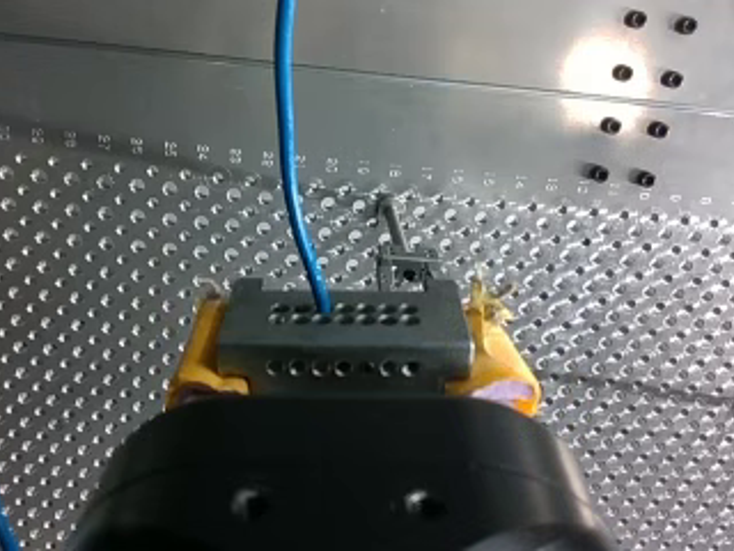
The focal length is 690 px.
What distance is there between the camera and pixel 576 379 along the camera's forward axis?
1.797ft

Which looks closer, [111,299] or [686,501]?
[111,299]

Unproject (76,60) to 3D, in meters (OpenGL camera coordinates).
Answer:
(-0.177, 0.131, -0.423)

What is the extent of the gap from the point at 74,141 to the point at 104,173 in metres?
0.026

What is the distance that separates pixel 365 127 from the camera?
0.447 m

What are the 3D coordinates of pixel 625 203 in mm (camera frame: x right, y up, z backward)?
(180, 50, -492)

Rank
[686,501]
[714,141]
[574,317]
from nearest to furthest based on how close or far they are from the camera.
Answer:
[714,141]
[574,317]
[686,501]

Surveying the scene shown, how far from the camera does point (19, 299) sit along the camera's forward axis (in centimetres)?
47.6

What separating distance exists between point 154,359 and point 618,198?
0.348 metres

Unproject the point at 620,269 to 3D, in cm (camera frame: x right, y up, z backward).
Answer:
(18.5, 0.4, -51.2)

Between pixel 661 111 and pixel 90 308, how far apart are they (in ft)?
1.350

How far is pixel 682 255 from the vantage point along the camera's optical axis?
1.670 ft

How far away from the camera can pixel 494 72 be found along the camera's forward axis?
17.64 inches

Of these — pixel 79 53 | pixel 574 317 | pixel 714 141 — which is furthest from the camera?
pixel 574 317

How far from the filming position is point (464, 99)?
0.450m

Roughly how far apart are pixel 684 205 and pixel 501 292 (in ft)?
0.456

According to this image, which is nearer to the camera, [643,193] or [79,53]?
[79,53]

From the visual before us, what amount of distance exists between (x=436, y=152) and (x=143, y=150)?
19.1 cm

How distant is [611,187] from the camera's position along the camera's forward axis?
0.487m

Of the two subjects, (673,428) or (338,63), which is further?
(673,428)

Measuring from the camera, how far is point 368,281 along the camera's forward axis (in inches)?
19.88

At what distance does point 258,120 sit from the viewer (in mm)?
439

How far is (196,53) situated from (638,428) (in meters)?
0.437
